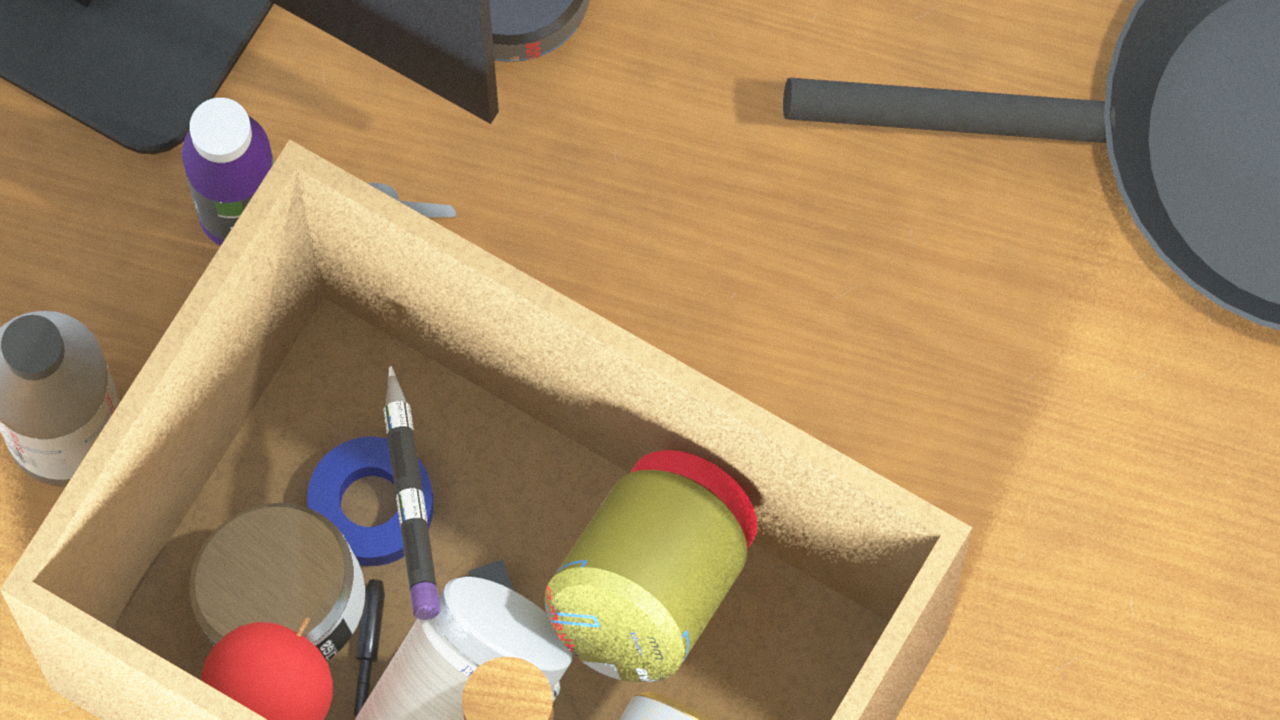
Prompt: So how far is the bottle @ x=224, y=163 from the jar @ x=652, y=567, in m?
Response: 0.31 m.

Prompt: Guess how far the can @ x=279, y=576 is from the lens. I need it in m.
Response: 2.63 m.

Prompt: What depth would a depth sensor at the camera report for the spot at x=571, y=189, in m?
Response: 2.75 m.

